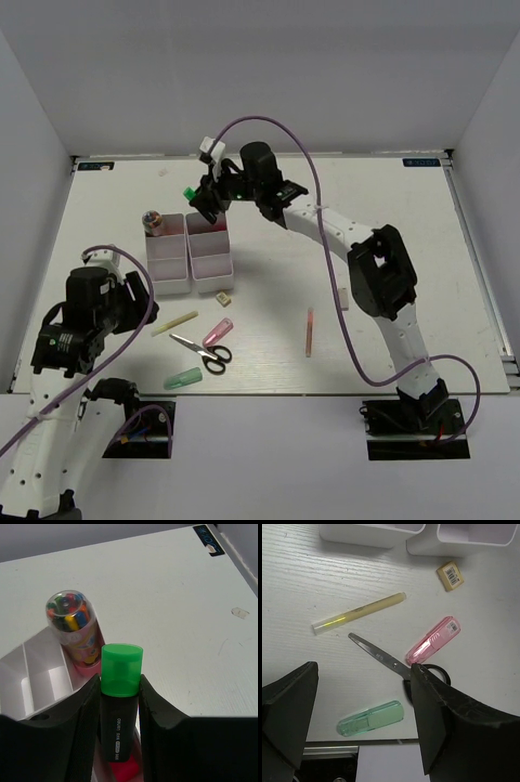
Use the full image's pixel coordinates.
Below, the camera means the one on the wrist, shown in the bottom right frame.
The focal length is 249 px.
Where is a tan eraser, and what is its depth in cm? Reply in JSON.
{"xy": [451, 575], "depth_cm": 31.9}
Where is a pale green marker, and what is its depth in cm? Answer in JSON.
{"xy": [370, 717], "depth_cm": 31.3}
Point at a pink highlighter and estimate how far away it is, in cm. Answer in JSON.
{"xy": [433, 640], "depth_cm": 32.5}
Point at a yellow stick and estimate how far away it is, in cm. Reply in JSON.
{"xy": [358, 613], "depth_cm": 29.7}
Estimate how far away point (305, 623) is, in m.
0.285
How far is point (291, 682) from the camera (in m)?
0.107
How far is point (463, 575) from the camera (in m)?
0.337
